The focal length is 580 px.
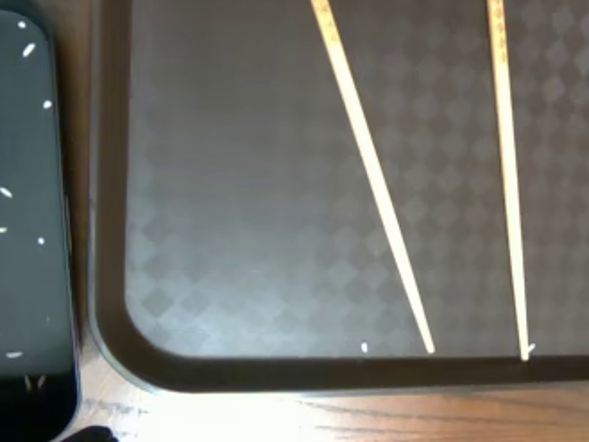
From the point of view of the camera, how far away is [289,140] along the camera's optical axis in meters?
0.284

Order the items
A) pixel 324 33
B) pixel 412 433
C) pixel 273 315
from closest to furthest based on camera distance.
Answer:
pixel 324 33 → pixel 273 315 → pixel 412 433

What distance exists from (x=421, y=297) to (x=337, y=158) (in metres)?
0.089

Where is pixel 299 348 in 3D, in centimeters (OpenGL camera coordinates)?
(0.3, -6.6, -30.4)

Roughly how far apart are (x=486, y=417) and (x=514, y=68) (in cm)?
20.1

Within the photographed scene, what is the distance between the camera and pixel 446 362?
31.8 centimetres

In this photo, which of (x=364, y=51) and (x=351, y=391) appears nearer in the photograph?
(x=364, y=51)

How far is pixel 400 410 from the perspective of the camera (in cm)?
31.9

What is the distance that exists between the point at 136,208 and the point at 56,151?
40 mm

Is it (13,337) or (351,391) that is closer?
(13,337)

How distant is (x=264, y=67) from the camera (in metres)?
0.277

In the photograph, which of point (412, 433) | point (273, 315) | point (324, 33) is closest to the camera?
point (324, 33)

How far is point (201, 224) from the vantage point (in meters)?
0.285

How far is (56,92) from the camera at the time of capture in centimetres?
26.4

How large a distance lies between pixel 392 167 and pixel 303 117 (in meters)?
0.051

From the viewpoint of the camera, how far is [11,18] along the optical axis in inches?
10.16

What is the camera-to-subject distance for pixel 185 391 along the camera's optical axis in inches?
11.41

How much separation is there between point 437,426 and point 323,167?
165 millimetres

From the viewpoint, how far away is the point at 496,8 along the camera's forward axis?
287 millimetres

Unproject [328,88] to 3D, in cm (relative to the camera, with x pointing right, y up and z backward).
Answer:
(1.7, 6.3, -28.2)

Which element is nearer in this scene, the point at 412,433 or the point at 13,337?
the point at 13,337

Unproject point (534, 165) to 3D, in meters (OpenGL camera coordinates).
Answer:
(0.132, 0.031, -0.305)

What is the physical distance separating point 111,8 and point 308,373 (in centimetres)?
19.2
